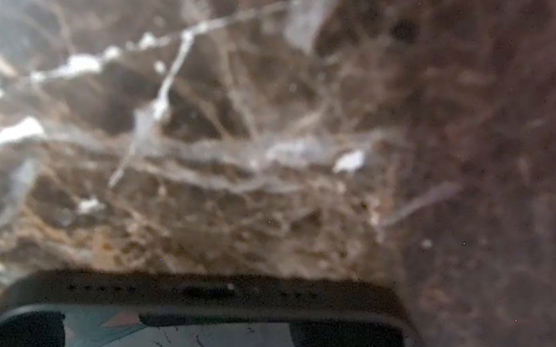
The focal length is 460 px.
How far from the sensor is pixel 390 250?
0.247 ft

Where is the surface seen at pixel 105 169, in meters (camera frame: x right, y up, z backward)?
(-0.024, 0.000, -0.060)

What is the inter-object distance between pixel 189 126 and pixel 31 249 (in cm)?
3.1

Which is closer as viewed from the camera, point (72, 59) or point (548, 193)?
point (72, 59)

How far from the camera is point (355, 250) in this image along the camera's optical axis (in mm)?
74

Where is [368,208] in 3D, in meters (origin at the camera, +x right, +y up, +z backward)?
(0.012, -0.005, -0.071)

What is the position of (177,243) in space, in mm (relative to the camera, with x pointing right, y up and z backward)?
(-16, -10, -68)

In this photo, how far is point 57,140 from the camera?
5.7 centimetres

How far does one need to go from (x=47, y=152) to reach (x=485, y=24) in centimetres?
5.6

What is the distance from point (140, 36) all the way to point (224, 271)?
36 mm

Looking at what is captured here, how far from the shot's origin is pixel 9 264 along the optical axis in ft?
0.211

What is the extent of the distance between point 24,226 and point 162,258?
0.070 feet

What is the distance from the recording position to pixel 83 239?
0.212 ft

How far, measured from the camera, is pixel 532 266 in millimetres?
82

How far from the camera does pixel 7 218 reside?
6.1cm

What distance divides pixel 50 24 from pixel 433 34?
0.045 m

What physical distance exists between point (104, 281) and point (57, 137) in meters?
0.021

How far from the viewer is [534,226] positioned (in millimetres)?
78

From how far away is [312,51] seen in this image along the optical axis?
5.8 cm
